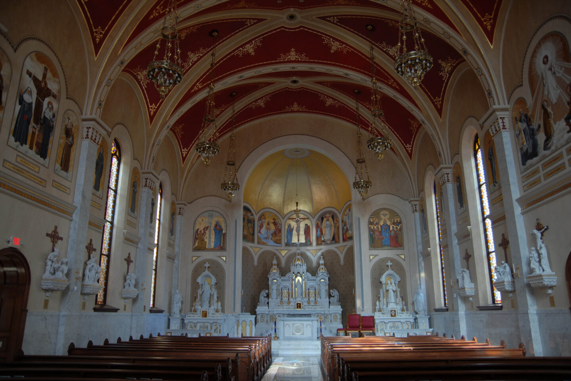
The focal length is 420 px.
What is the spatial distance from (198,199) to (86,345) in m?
11.0

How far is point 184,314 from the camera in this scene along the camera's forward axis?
789 inches

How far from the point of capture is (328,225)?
25.1m

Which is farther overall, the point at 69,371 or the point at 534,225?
the point at 534,225

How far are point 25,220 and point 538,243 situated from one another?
12001 millimetres

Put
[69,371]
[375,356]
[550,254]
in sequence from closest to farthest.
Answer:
[69,371], [375,356], [550,254]

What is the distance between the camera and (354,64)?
671 inches

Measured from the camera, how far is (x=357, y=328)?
1892cm

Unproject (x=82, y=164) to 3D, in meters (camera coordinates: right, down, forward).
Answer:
(-5.79, -0.75, 11.90)

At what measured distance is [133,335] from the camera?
1468 cm

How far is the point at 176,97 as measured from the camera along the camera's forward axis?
16625mm

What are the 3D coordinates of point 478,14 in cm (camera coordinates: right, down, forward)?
(539, -492, 1170)

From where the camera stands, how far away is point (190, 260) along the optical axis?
835 inches

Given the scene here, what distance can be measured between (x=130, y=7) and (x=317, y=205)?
1645 cm

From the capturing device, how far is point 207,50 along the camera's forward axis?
15555 millimetres

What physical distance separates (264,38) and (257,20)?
3.80ft

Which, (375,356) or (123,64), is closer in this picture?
(375,356)

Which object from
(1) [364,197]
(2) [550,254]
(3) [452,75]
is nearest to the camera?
(2) [550,254]

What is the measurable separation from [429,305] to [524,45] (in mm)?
12292

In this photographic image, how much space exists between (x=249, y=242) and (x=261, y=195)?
3.16 m

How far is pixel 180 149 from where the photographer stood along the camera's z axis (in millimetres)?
20734

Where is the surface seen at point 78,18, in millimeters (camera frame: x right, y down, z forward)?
(-5655, -4701, 11422)

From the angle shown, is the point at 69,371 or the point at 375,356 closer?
the point at 69,371
